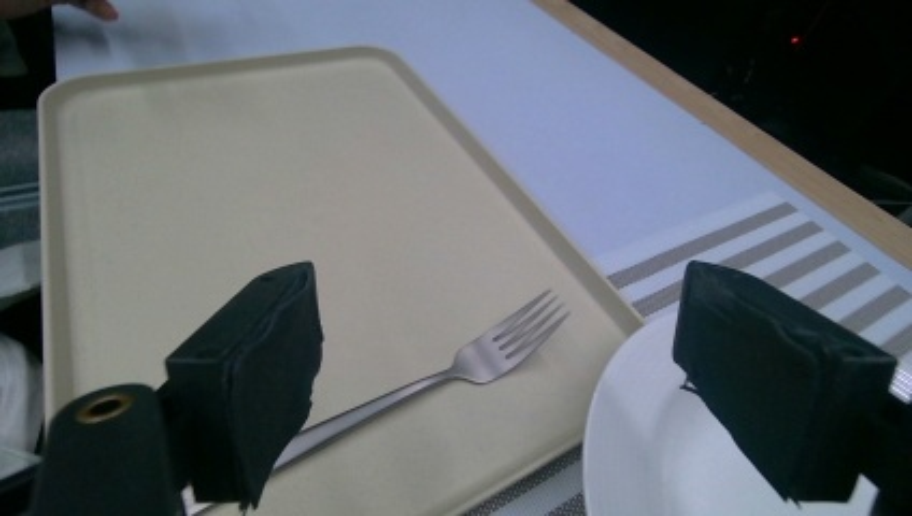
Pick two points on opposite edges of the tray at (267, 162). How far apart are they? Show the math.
True span ≈ 28.8 cm
Opposite edges: (44, 289), (601, 277)
Apparent span = √((601 − 44)² + (289 − 277)²) = 557 px
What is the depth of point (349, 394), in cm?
21.8
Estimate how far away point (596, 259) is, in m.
0.304
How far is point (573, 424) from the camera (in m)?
0.219
